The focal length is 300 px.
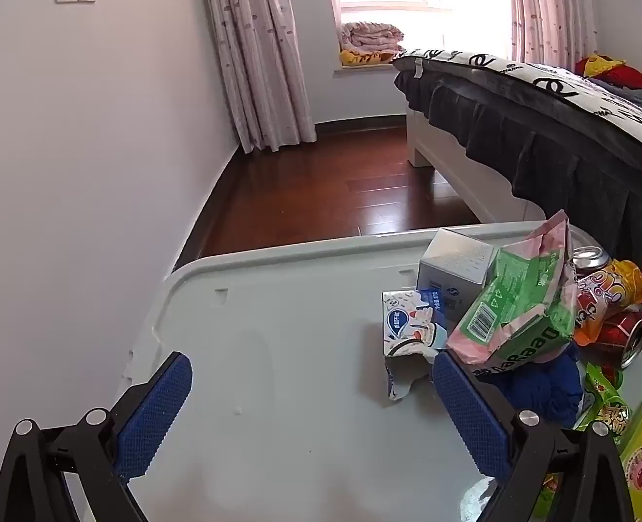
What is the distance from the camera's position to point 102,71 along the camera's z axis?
0.518 m

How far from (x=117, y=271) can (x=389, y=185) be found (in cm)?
111.7

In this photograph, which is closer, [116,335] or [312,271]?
[312,271]

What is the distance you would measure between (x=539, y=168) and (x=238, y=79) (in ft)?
5.583

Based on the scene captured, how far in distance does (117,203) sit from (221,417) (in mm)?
655

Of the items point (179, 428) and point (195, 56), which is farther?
point (195, 56)

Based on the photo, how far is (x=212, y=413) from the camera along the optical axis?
0.787 feet

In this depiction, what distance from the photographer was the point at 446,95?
754 mm

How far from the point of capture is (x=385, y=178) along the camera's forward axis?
1.355 m

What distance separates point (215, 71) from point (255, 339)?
172.4 cm

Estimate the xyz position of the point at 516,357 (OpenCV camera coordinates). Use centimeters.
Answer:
(12.8, 6.1, 15.9)

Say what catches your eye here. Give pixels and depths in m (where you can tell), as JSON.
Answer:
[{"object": "orange snack bag", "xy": [614, 291]}, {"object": "small white box", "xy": [453, 262], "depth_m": 0.256}, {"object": "white plastic lid", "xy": [291, 267], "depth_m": 0.379}, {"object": "white wall", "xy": [67, 174], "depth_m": 0.447}, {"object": "crushed milk carton", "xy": [409, 326], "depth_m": 0.229}, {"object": "blue cloth", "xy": [542, 389], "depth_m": 0.165}]

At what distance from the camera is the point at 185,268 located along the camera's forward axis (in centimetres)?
40.3

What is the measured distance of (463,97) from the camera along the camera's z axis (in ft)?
2.193

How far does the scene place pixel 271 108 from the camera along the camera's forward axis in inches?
65.46

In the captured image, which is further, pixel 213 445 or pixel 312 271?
pixel 312 271

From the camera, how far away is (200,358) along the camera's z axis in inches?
11.46

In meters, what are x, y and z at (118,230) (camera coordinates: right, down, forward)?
(-0.510, -0.083, 0.633)
